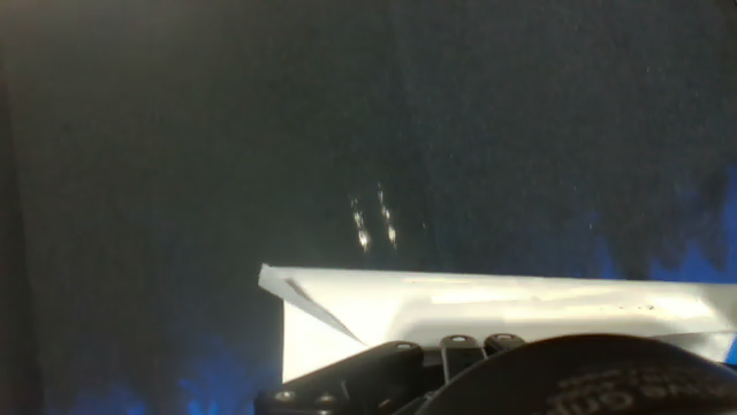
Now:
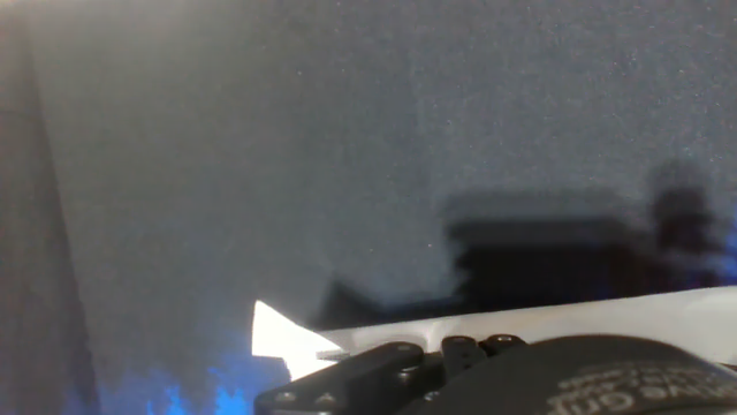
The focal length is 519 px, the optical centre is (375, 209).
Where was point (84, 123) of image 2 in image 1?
[54, 114]
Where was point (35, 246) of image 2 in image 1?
out of view
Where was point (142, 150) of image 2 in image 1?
[115, 139]
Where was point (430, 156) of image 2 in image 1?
[420, 138]
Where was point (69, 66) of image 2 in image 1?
[44, 57]
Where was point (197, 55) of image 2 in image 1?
[180, 45]
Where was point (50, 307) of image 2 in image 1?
out of view
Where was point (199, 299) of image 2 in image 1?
[170, 298]
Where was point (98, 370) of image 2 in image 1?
[47, 387]
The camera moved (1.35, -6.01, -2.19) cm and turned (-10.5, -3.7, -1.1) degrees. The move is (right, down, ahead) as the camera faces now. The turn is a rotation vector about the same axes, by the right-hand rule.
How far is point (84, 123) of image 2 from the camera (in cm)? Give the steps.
In image 1: (54, 114)
Lens distortion: small
Corrected for the turn = (54, 114) rotated by (10.5, 3.7, 1.1) degrees = (86, 11)
Shift in y = 11 − 123 = -112 px
Pixels from centre = 11 − 209 = -198 px
Depth = (focal length × move down − pixels from centre × move ahead) ÷ shift = (519 × (-6.01) − (-198) × (-2.19)) ÷ (-112) = (-3119.19 − 433.62) ÷ (-112) = -3552.81 ÷ (-112) = 31.7 cm
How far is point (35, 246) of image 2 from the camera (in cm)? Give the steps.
In image 1: out of view, so can't triangulate
Depth by eye ≈ 32.2 cm
